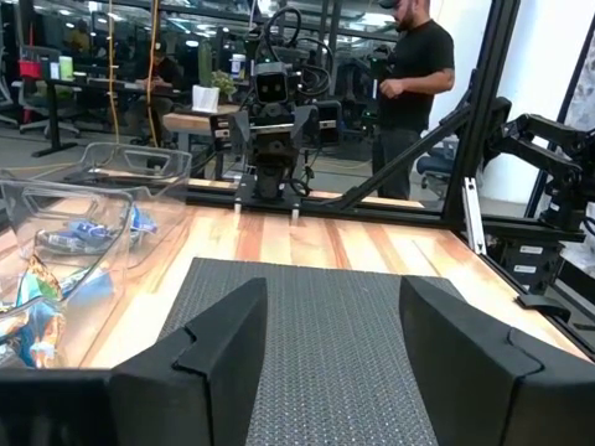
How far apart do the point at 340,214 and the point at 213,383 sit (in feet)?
2.359

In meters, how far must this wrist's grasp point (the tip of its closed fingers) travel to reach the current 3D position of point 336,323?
0.335

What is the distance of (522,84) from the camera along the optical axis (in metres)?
3.479

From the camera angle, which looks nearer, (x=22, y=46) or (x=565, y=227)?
(x=565, y=227)

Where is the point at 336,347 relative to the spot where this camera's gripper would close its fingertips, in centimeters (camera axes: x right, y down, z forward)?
(2.7, 10.2, 28.3)

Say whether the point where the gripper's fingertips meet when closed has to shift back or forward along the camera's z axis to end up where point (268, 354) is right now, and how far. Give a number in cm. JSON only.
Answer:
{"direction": "forward", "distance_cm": 26.1}

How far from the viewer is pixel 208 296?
454 millimetres

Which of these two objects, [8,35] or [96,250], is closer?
[96,250]

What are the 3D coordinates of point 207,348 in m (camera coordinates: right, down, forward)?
(-0.015, 0.021, 0.067)

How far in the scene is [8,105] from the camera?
14.470 ft

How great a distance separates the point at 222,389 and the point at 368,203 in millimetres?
774

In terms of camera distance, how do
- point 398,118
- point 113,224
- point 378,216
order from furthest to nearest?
1. point 398,118
2. point 378,216
3. point 113,224

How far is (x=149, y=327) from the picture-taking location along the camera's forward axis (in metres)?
0.389

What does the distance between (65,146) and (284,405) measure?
4.914 m

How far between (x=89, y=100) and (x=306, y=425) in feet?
16.496

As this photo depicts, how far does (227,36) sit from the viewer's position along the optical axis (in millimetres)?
3991

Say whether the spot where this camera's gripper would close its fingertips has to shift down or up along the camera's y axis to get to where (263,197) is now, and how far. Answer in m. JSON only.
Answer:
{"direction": "up", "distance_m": 0.068}

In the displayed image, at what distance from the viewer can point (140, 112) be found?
4.372 m

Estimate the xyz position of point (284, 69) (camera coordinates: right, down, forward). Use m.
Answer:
(-0.018, -0.211, 0.555)

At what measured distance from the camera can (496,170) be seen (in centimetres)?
381.7

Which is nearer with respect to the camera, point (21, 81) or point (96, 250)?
point (96, 250)

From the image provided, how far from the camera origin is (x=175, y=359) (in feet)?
0.206

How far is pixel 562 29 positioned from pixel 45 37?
15.577 ft

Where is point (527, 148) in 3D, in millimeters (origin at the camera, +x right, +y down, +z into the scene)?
(496, -162, 858)

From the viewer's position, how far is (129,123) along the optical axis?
4410mm

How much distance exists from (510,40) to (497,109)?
0.409 feet

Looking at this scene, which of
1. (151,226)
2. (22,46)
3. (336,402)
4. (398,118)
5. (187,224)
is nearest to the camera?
(336,402)
